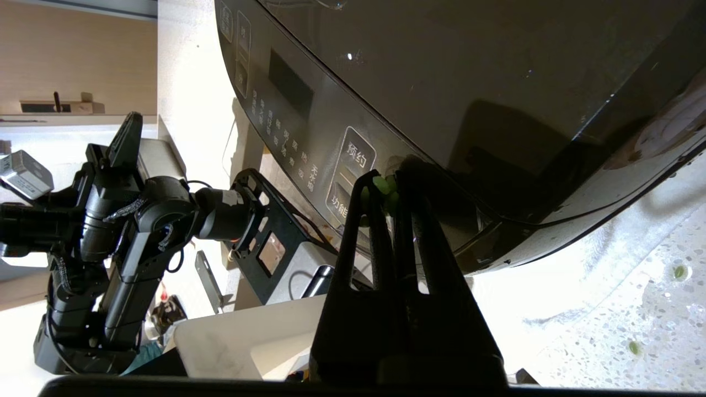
Question: The counter at pixel <679, 272> is how far from the camera in inches? Round it.
Answer: The depth is 8 inches.

Question: Next, the distance between the counter at pixel <679, 272> and point <636, 341>. [inches] Round it.
Answer: It's about 2 inches.

Question: Estimate the distance that separates point <518, 326> and point <528, 82>. [inches] Round it.
Answer: That's roughly 11 inches.

Question: Could you tell me how far apart point <403, 41> and point <624, 178> really are in inches? Round it.
Answer: 3 inches

Question: I'm trying to figure out if point <629, 145> or point <636, 341> is closer to the camera. Which?
Answer: Closer: point <629, 145>

Question: how much behind point <403, 41> is point <518, 326>
[inches] Round it.
Answer: Approximately 8 inches.

Question: Depth comparison between point <624, 178> and point <546, 328>: which is farther?
Answer: It would be point <546, 328>.

Question: What's the as-the-crow-flies distance from point <546, 328> to point <629, 145> in inches? Round it.
Answer: Around 10 inches, point to point.

